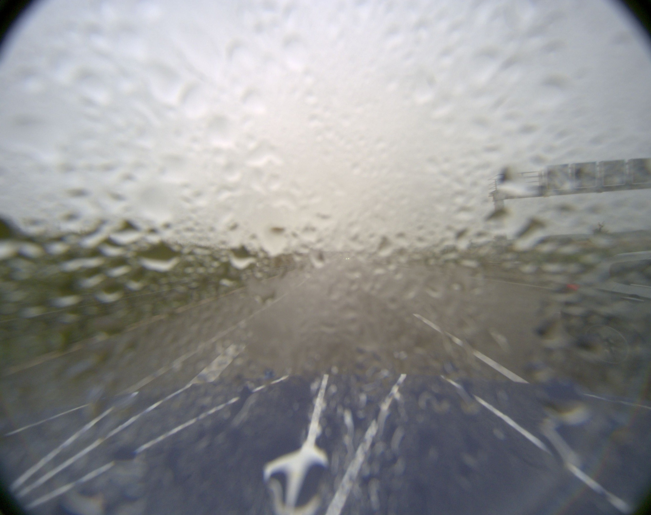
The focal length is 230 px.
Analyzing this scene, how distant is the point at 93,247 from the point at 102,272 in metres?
2.43

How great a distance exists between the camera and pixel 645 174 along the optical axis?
14373mm

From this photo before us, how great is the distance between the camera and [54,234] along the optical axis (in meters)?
11.3

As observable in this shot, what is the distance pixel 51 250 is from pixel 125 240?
3.69m

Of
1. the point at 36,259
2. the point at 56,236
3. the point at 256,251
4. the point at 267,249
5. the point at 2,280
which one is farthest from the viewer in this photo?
the point at 267,249

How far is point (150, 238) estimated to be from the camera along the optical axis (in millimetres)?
16240

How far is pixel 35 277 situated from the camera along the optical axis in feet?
26.9

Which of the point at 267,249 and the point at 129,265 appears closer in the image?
the point at 129,265

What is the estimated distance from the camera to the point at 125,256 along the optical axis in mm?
13082

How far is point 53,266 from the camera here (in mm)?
9045

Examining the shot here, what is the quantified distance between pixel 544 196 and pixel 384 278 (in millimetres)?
11639

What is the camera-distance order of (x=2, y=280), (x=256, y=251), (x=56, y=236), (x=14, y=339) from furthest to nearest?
(x=256, y=251)
(x=56, y=236)
(x=2, y=280)
(x=14, y=339)

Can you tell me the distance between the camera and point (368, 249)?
384cm

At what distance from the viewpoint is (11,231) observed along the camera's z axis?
9.36 meters

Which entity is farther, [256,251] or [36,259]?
[256,251]

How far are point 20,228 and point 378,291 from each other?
15.7m

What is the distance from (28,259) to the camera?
8631 millimetres

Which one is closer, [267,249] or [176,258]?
[176,258]

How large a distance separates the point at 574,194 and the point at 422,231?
19.5 m

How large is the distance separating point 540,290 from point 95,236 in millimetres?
19906

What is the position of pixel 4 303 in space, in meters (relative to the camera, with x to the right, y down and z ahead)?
(-9.27, 1.26, 6.58)

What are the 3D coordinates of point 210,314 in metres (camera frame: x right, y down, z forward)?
(-3.64, 1.69, 7.14)

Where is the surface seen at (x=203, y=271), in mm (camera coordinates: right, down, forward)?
(-9091, 852, 16825)
